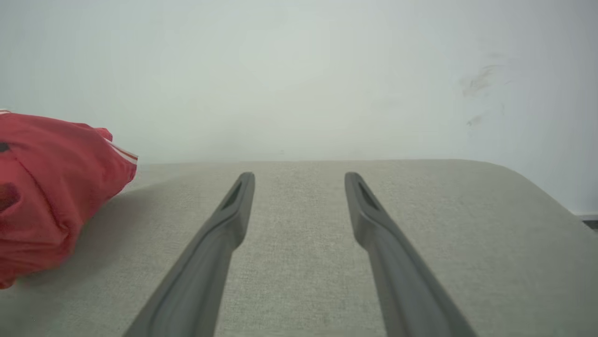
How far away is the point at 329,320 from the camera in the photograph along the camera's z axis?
0.193 metres

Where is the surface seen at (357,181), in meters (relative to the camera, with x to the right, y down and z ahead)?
(0.026, 0.006, 0.098)

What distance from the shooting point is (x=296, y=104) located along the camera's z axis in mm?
560

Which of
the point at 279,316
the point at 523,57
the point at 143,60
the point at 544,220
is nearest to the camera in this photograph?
the point at 279,316

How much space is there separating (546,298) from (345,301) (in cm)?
18.9

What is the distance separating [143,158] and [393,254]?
0.789 m

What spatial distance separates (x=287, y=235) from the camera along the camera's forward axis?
27.6 cm

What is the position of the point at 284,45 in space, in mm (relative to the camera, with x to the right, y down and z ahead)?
(-30, -267, 499)

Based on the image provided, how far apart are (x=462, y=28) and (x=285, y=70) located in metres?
0.378

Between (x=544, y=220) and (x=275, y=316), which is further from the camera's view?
(x=544, y=220)

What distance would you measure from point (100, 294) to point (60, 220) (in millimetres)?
93

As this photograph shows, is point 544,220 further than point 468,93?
No

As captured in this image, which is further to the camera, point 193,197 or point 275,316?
point 193,197

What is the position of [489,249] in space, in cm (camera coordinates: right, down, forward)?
(21.4, 9.3, 24.6)

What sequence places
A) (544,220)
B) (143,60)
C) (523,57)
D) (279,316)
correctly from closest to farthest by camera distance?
(279,316)
(544,220)
(523,57)
(143,60)

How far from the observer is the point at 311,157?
2.051 ft

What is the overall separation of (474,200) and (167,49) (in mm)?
677

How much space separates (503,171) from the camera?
0.400 m

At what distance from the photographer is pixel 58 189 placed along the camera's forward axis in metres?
0.233

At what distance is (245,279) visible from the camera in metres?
0.231

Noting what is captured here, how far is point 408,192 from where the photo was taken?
339 millimetres

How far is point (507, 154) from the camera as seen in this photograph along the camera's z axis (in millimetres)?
565

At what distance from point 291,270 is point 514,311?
205 mm
